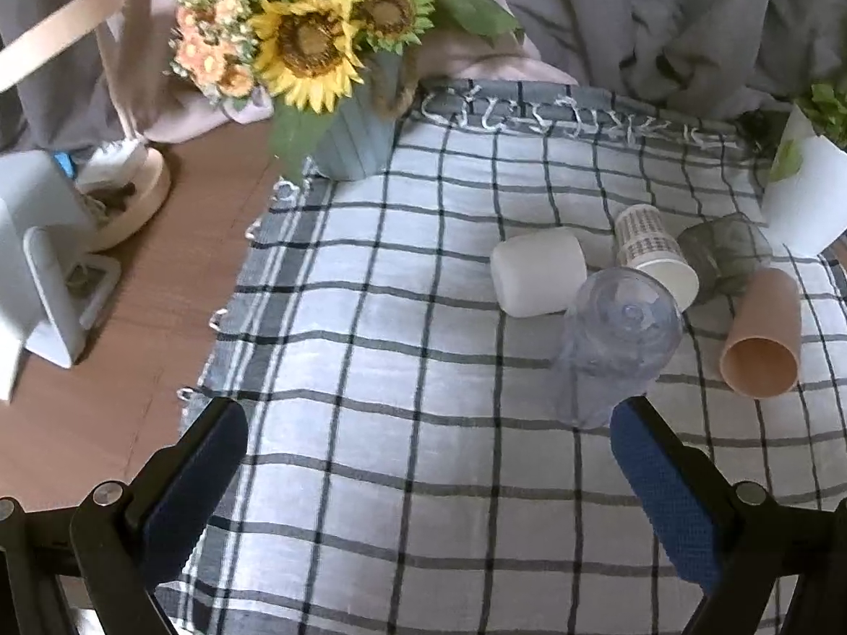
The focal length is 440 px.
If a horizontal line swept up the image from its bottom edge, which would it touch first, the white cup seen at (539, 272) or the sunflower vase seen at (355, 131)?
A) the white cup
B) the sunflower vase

A

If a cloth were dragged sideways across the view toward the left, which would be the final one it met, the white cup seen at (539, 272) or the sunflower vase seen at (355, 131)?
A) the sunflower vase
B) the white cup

A

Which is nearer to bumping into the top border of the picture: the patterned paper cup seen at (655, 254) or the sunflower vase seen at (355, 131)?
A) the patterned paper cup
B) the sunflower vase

B

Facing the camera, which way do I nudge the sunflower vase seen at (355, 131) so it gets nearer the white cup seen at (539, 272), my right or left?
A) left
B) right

A

